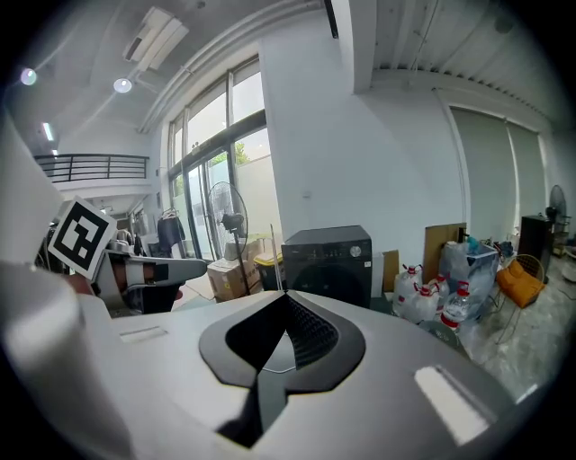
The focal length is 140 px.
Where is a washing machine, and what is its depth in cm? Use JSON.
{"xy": [328, 265], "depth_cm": 81.2}
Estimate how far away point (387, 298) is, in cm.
116.7
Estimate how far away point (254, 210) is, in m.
2.18
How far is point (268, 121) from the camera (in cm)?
152.0
